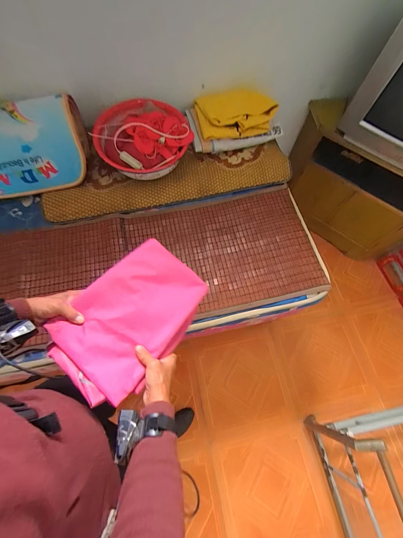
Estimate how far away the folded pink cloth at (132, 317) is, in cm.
55.4
